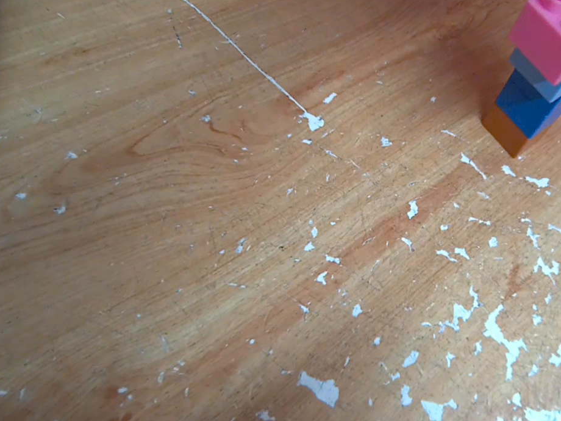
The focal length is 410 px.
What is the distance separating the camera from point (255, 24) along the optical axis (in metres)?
0.285

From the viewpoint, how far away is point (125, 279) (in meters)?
0.207

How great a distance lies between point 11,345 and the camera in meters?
0.195

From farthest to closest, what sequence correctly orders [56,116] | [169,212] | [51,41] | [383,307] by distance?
[51,41] > [56,116] > [169,212] > [383,307]

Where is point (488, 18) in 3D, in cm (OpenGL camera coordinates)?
(16.1, 14.1, -29.8)

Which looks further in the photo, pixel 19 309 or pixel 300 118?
pixel 300 118

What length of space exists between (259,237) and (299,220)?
0.072 ft

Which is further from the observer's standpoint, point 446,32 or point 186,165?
point 446,32

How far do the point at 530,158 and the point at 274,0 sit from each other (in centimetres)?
19.7

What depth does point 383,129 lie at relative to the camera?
0.812 ft

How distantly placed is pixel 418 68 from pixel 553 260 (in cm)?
14.9

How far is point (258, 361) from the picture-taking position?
0.187 m

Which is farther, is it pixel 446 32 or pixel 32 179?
pixel 446 32

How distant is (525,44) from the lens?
177 mm

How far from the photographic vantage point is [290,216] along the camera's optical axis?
0.221 meters

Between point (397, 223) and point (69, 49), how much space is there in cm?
20.1

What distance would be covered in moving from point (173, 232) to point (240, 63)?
4.30 inches

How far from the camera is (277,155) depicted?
238 mm

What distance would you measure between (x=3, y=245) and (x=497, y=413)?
0.232 meters

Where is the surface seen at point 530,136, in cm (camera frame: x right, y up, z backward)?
(14.9, 4.3, -22.1)

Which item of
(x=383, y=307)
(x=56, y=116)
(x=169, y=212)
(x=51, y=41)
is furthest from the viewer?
(x=51, y=41)

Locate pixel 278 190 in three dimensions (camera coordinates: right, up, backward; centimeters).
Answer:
(0.1, 1.0, -22.8)

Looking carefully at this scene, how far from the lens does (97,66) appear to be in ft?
0.865
